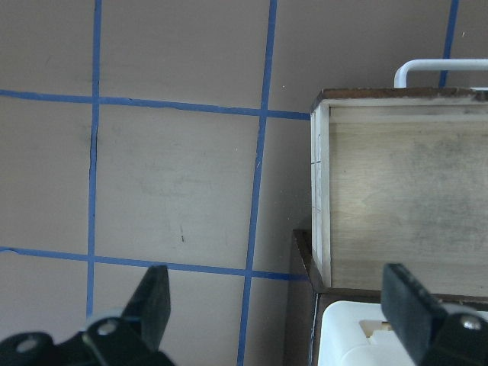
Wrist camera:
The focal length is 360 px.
Ignoring sideways offset, the white bar handle is ahead of the fingertips along the approach axis by 0.226m.
To be in line with the white bar handle, the fingertips should slide 0.198m right.
The up/down move of the end effector in its own frame that lines it up with the white bar handle is 0.113m up.
